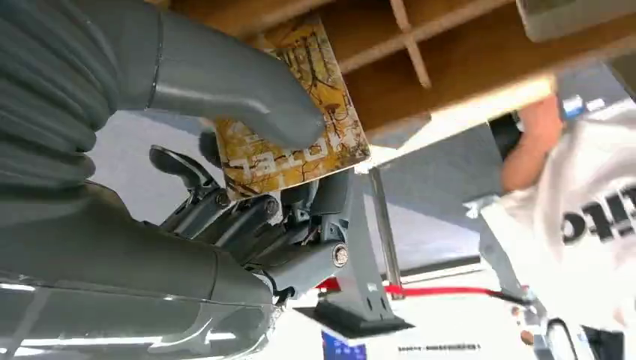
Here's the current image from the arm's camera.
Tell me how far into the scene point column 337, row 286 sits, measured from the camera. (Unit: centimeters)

Roughly 132.2 cm.

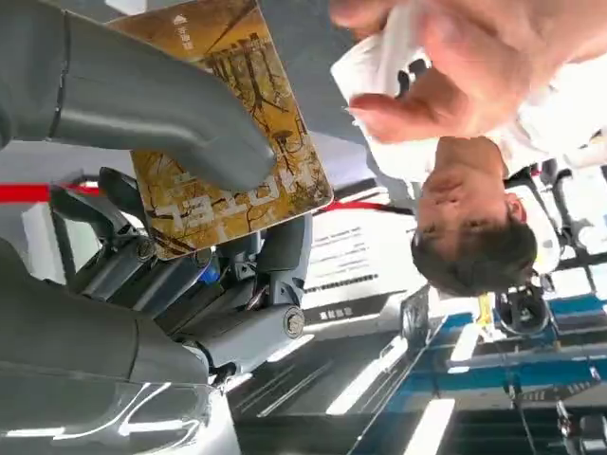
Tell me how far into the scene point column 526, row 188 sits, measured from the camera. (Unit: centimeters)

Roughly 178.5 cm.

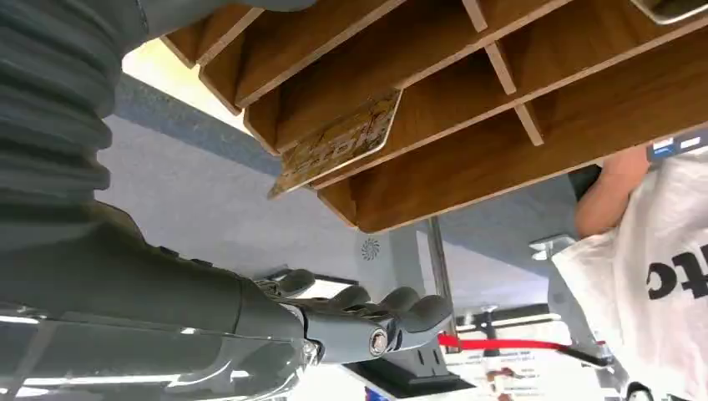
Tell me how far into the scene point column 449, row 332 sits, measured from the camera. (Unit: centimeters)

Roughly 174.3 cm.

